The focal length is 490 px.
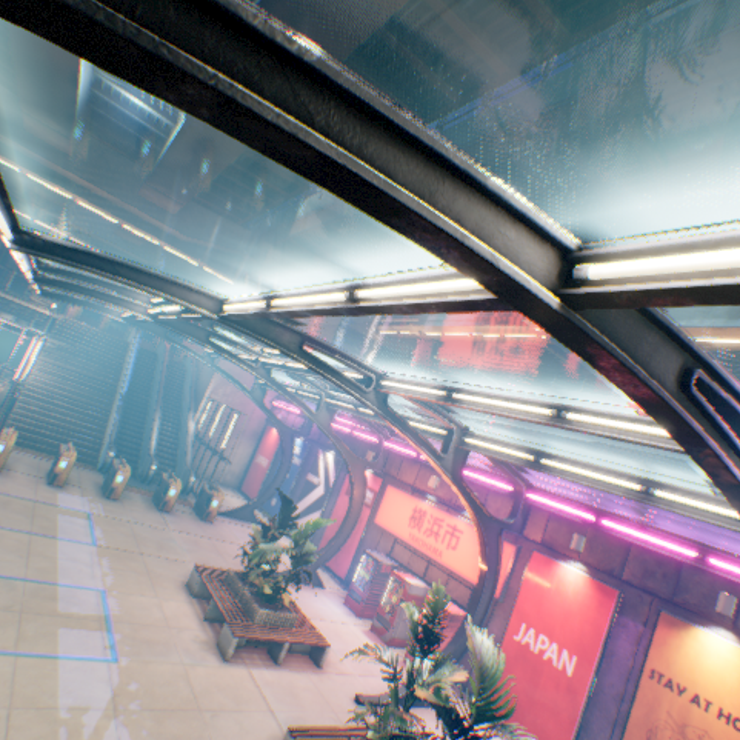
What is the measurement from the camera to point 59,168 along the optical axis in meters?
26.3

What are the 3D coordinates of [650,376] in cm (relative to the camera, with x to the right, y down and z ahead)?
(202, 5, 347)

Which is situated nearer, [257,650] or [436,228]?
[436,228]

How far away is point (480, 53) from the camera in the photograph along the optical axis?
12.0m

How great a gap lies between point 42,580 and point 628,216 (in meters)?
18.5

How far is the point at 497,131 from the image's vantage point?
16186mm

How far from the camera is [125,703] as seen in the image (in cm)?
836

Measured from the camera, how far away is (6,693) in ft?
25.1

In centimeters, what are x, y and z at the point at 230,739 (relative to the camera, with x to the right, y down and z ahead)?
(-242, 641, 841)

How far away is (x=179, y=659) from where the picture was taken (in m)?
10.3

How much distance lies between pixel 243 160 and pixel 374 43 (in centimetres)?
1109

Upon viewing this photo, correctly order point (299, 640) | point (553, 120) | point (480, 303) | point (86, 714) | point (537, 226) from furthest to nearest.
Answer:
point (553, 120)
point (299, 640)
point (86, 714)
point (480, 303)
point (537, 226)

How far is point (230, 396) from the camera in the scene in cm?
3103

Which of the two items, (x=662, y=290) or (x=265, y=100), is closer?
(x=265, y=100)

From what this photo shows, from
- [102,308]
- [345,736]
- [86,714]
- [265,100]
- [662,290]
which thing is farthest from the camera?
[102,308]

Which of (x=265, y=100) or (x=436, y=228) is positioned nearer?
(x=265, y=100)

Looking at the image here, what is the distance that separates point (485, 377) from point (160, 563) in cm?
4128

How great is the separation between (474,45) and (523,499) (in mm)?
11600

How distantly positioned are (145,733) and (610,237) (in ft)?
54.5

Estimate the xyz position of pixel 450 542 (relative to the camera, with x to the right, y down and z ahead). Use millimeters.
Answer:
(2650, 5677, 15906)

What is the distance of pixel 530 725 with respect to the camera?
38.6 feet

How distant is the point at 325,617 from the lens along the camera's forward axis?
1560 cm

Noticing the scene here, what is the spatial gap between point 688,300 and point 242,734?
1007cm
